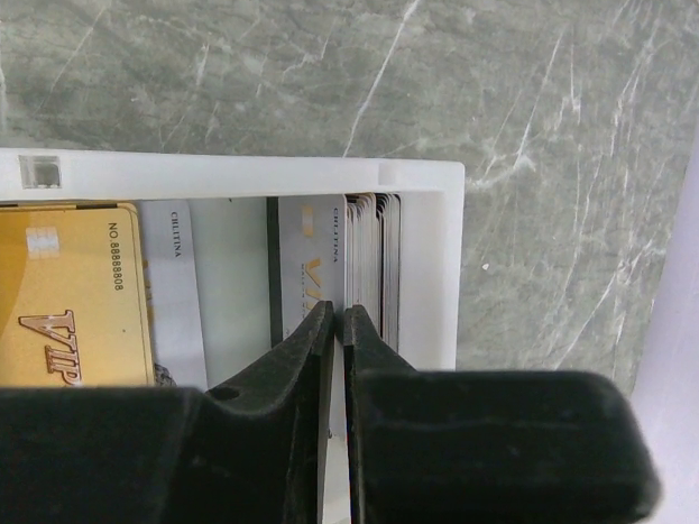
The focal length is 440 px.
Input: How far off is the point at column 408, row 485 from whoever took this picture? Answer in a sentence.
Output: That's 1.2 inches.
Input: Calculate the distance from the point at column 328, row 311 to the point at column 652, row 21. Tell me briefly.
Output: Roughly 15.5 inches.
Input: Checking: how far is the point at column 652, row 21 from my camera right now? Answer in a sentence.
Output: It's roughly 13.8 inches from the lens.
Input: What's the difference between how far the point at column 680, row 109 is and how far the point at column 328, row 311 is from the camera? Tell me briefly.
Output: Around 10.3 inches deeper.
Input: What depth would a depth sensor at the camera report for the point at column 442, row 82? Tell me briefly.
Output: Looks like 9.6 inches.
